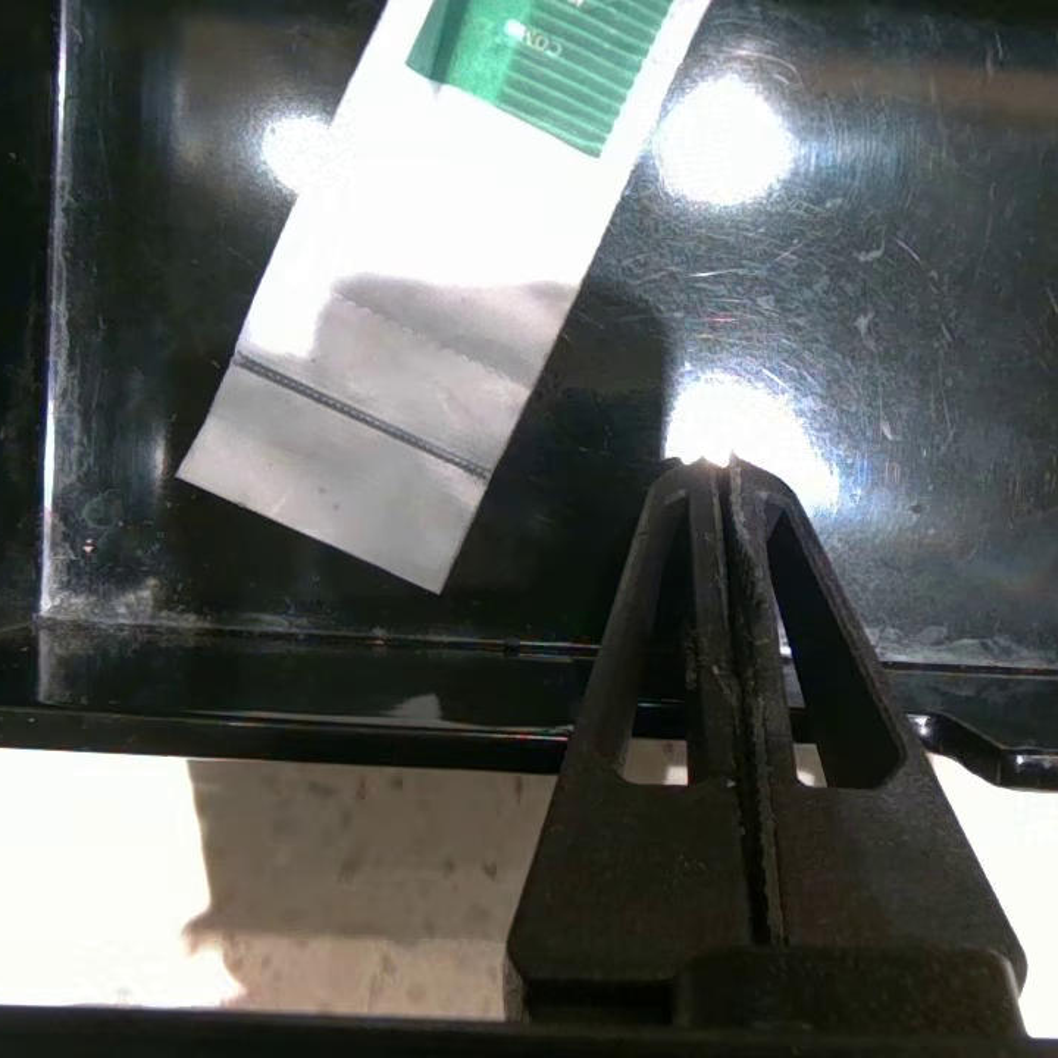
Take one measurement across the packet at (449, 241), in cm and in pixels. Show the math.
Real size ≈ 4.0 cm
Edge pixels: (311, 178), (575, 299)
Size in pixels = √((575 − 311)² + (299 − 178)²) = 290 px
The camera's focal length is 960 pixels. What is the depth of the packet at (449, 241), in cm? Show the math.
Depth = focal length × real size ÷ size in pixels = 960 × 4.0 ÷ 290 = 13.2 cm
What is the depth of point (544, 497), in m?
0.139
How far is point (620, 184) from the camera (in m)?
0.135
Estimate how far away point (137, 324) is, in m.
0.134
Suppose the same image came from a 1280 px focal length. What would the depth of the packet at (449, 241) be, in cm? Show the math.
Depth = focal length × real size ÷ size in pixels = 1280 × 4.0 ÷ 290 = 17.7 cm
